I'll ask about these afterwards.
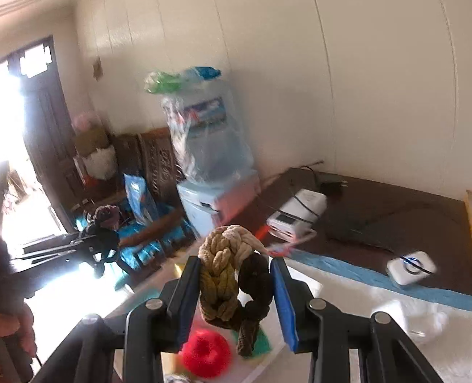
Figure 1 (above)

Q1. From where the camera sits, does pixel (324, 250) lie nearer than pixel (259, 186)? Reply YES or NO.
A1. YES

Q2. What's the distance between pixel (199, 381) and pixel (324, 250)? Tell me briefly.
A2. Between pixel (199, 381) and pixel (324, 250), the distance is 0.322 m.

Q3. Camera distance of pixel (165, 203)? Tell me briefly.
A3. The picture puts pixel (165, 203) at a depth of 1.336 m.

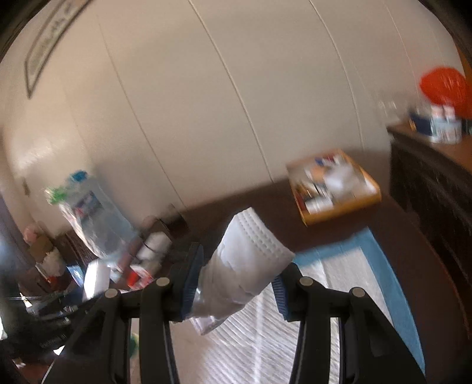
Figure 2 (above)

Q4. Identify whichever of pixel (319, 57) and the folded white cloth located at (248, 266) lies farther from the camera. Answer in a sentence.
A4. In this photo, of pixel (319, 57) and the folded white cloth located at (248, 266), the more distant one is pixel (319, 57).

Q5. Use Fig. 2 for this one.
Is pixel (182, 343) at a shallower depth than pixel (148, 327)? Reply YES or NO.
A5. NO

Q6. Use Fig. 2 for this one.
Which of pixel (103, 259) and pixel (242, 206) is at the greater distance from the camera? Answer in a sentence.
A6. Between pixel (103, 259) and pixel (242, 206), the greater distance from the camera belongs to pixel (103, 259).

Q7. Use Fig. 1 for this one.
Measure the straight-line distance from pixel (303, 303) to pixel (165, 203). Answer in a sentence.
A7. The actual distance between pixel (303, 303) and pixel (165, 203) is close to 1.341 m.

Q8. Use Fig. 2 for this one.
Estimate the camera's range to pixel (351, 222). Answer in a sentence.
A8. Relative to the camera, pixel (351, 222) sits at a depth of 0.327 m.

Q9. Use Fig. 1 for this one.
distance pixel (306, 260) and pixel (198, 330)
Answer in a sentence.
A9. The vector from pixel (306, 260) to pixel (198, 330) has a length of 0.232 m.

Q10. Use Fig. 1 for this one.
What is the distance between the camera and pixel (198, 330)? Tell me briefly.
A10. The camera is separated from pixel (198, 330) by 0.273 m.

